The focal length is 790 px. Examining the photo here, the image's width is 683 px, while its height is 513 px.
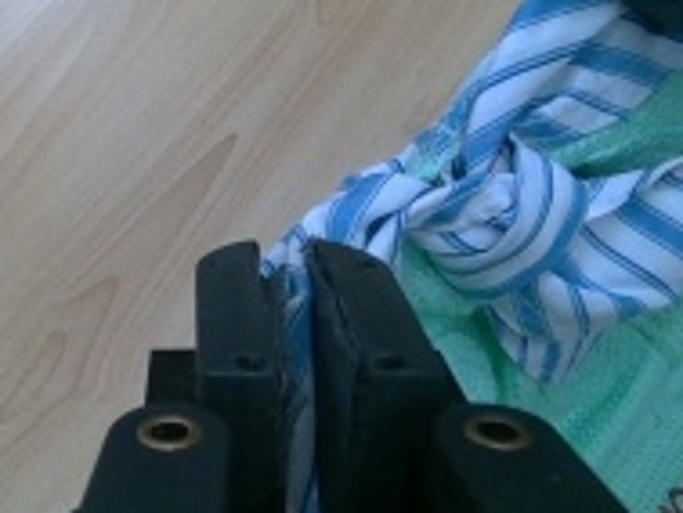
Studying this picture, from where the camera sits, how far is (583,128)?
0.125m

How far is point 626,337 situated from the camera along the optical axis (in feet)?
0.512

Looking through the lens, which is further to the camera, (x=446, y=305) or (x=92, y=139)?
(x=92, y=139)

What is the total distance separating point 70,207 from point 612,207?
203 millimetres

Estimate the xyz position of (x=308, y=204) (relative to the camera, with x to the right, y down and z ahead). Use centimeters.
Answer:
(-1.2, -1.8, 28.0)

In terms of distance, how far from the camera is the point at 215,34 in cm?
31.2

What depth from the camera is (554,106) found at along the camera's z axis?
0.394 feet

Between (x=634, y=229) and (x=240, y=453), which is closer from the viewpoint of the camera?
(x=240, y=453)

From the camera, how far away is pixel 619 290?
0.123 metres

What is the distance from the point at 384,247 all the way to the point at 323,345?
16mm

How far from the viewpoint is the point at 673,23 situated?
116mm

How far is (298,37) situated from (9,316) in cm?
15.6

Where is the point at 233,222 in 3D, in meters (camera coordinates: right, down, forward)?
(-0.039, -0.012, 0.275)

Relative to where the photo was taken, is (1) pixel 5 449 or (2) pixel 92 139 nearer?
(1) pixel 5 449

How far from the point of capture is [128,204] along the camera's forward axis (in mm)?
275

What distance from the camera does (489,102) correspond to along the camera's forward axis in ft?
0.348

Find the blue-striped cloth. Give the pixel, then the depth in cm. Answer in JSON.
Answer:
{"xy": [540, 218], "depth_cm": 10.5}

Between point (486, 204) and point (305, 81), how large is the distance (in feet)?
0.696
